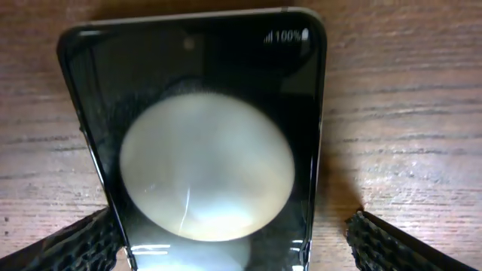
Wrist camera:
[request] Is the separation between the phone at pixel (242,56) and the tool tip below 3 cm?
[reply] no
